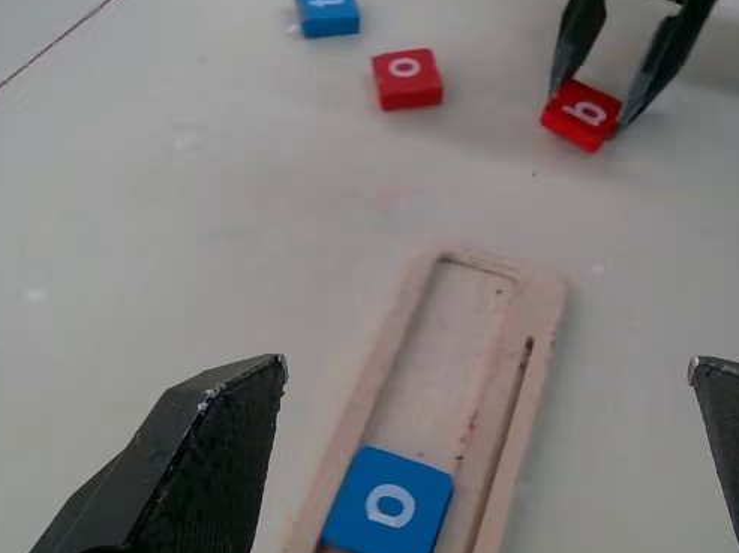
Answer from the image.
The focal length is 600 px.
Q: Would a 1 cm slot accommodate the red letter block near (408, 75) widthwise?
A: No.
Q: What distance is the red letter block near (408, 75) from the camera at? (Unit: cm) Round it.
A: Roughly 28 cm.
